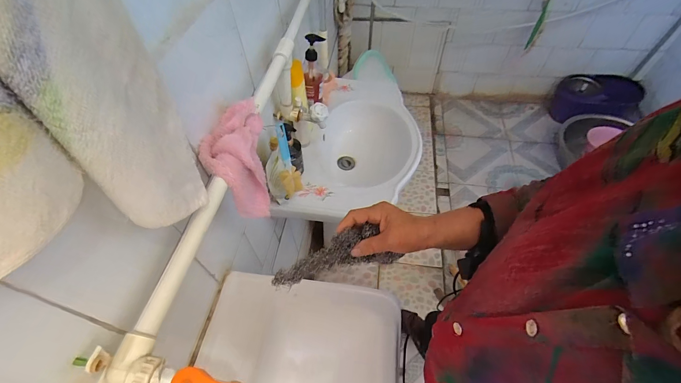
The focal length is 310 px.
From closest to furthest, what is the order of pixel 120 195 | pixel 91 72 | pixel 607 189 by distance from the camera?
pixel 91 72 → pixel 607 189 → pixel 120 195

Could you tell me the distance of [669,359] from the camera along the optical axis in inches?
5.95

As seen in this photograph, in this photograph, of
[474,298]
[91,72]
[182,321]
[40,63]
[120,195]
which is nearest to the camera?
[40,63]

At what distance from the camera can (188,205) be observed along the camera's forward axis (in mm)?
359

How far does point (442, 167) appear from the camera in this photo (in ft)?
5.932

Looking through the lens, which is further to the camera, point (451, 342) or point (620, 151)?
point (451, 342)

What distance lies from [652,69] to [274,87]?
2302 mm

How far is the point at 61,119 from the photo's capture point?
211 mm

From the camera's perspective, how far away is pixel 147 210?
0.998ft

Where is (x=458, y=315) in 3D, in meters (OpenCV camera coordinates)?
(0.125, 0.131, 0.323)

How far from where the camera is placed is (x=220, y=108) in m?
0.548

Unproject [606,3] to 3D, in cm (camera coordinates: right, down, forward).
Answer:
(140.2, -99.2, 161.2)

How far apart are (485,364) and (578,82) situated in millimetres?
2247

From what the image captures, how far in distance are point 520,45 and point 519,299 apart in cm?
199.2

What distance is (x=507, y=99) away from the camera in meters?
2.021

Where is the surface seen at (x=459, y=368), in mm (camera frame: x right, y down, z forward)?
(114, 170, 293)

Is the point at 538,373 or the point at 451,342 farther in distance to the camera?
the point at 451,342

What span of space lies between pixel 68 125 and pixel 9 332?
218mm

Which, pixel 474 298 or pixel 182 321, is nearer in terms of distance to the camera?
pixel 474 298

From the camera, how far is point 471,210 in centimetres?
41.9

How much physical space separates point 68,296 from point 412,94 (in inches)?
84.26

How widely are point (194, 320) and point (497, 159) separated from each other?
1.810 meters

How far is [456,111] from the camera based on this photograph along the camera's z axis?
205.6 cm
